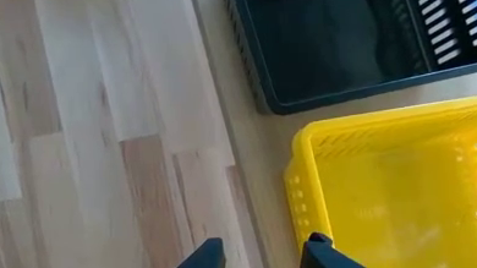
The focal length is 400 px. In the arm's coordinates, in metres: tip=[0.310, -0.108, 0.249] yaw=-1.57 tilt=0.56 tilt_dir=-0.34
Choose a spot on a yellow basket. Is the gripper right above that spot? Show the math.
Yellow basket: pixel (444, 186)
Spot straight below the gripper: (179, 253)
Error right in the picture ≈ 0.149 m
Error up in the picture ≈ 0.042 m
Picture right, in the arm's axes = (cos(yaw), sin(yaw)) = (cos(-1.57), sin(-1.57)) = (0.001, -1.000)
Picture up, in the arm's axes = (-sin(yaw), cos(yaw)) = (1.000, 0.001)
Move = error right * picture right + error up * picture up = 0.149 * (0.001, -1.000) + 0.042 * (1.000, 0.001) = (0.042, -0.149) m
Target = tip + move = (0.310, -0.108) + (0.042, -0.149) = (0.352, -0.257) m
Length of the move = sqrt(0.042^2 + (-0.149)^2) = 0.155 m
Lined up (within 0.02 m)? 0.155 >= 0.02, so no
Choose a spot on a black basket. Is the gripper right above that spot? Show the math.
Black basket: pixel (355, 31)
Spot straight below the gripper: (179, 253)
Error right in the picture ≈ 0.098 m
Error up in the picture ≈ 0.144 m
Picture right, in the arm's axes = (cos(yaw), sin(yaw)) = (cos(-1.57), sin(-1.57)) = (0.001, -1.000)
Picture up, in the arm's axes = (-sin(yaw), cos(yaw)) = (1.000, 0.001)
Move = error right * picture right + error up * picture up = 0.098 * (0.001, -1.000) + 0.144 * (1.000, 0.001) = (0.144, -0.098) m
Target = tip + move = (0.310, -0.108) + (0.144, -0.098) = (0.454, -0.206) m
Length of the move = sqrt(0.144^2 + (-0.098)^2) = 0.174 m
Lined up (within 0.02 m)? 0.174 >= 0.02, so no
